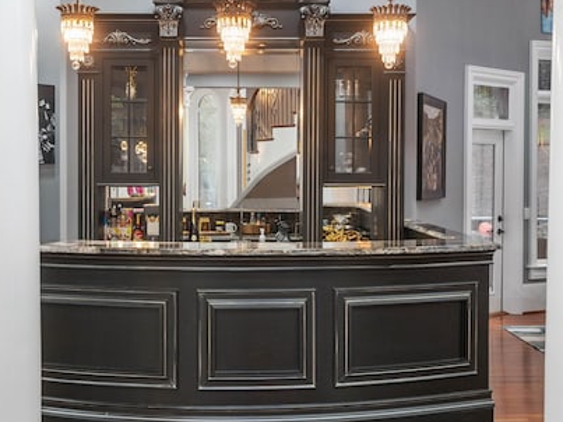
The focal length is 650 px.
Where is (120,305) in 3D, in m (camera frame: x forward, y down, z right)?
(3.09, 0.45, -0.76)

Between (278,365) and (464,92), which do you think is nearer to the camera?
(278,365)

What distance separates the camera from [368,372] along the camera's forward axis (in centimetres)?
322

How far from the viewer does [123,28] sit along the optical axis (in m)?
5.17

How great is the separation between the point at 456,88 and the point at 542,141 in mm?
1458

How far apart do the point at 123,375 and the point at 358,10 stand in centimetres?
375

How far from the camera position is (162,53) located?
515 cm

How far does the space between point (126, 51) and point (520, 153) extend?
4255 mm

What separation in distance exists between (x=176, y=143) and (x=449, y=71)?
2764 mm

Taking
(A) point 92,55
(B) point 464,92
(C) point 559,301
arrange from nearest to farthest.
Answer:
(C) point 559,301 → (A) point 92,55 → (B) point 464,92

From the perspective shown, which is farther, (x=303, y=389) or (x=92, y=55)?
(x=92, y=55)

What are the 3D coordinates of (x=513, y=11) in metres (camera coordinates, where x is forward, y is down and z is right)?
(6.93, -2.09, 2.42)

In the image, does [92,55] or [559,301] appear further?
[92,55]

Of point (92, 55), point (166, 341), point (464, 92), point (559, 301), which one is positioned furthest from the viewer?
point (464, 92)

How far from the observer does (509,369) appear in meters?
5.02

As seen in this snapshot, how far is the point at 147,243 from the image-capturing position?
3.26 m

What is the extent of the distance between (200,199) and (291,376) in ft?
7.97

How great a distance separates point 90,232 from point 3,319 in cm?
354

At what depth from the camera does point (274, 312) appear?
10.3 feet

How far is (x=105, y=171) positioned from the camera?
5205 millimetres

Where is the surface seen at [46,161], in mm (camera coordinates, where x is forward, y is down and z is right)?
(5923, -457, -2166)

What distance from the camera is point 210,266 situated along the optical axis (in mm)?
3063

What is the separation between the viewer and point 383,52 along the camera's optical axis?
425 centimetres
